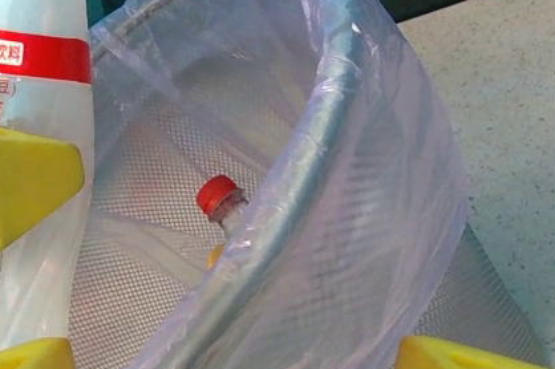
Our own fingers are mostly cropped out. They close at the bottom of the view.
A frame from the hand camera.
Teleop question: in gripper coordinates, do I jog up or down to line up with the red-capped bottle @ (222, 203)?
Down
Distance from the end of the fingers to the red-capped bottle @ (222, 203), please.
Approximately 0.260 metres
